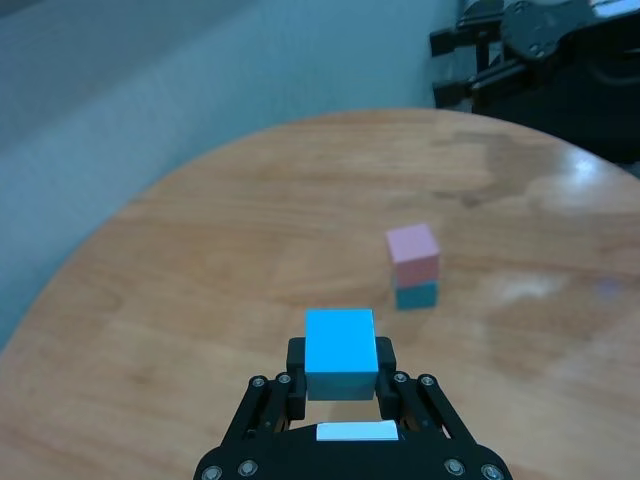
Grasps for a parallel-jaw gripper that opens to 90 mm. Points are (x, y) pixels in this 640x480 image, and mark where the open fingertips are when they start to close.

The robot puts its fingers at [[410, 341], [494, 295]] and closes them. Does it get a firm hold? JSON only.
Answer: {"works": false, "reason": "misses"}

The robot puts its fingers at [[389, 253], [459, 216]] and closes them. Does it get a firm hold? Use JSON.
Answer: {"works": false, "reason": "finger_hits_object"}

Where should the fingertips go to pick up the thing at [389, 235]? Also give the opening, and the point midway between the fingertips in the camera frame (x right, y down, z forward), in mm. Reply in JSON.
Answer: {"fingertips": [[376, 276], [449, 264]], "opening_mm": 53, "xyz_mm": [71, 19, 288]}

